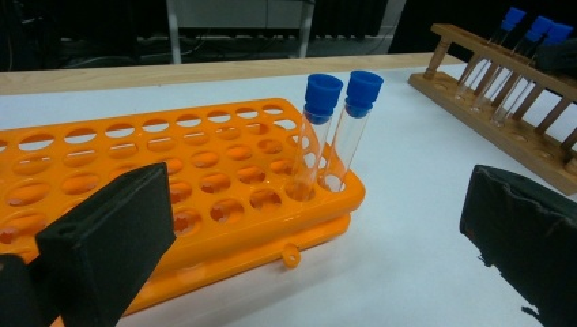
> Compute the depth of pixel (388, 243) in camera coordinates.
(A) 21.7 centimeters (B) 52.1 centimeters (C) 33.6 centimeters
A
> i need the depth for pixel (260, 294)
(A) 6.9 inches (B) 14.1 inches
A
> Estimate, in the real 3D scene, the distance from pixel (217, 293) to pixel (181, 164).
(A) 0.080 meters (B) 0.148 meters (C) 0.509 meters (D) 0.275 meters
A
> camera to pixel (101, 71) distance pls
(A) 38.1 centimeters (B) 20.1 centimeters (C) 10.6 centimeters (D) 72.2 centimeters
A
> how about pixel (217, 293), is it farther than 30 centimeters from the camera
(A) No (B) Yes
A
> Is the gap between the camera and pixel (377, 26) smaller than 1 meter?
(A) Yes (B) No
B
